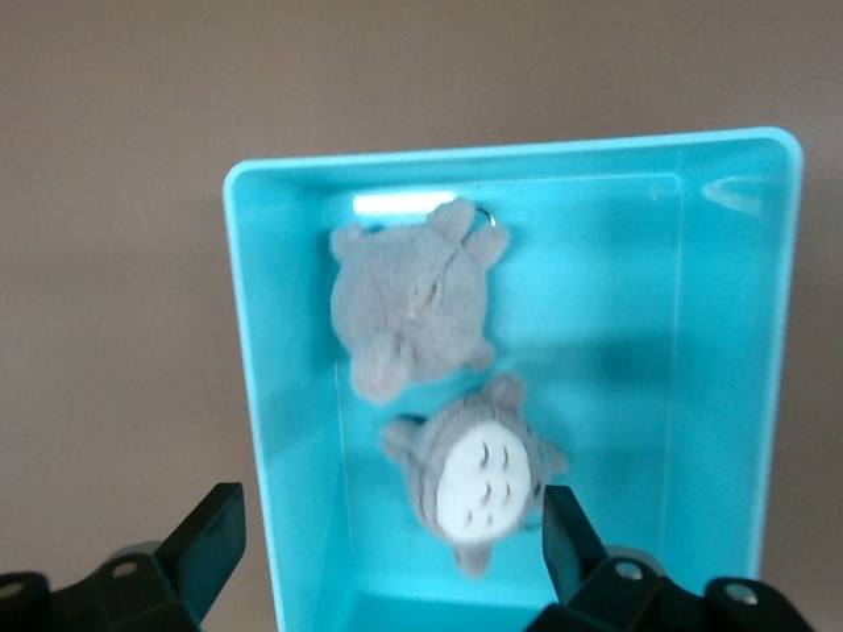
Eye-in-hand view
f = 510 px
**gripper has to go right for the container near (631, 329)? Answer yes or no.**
yes

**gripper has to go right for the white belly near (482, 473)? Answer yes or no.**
yes

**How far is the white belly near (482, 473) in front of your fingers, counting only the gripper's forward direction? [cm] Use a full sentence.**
The remaining forward travel before the fingers are even with the white belly near (482, 473) is 11.2cm.

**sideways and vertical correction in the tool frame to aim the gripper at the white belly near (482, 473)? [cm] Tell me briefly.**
It's 4.1cm right and 3.0cm down in the gripper's frame.

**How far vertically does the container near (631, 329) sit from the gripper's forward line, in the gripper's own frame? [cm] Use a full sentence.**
In the eye-in-hand camera, the up/down gap between the gripper's aim and the container near (631, 329) is 4.4cm up.

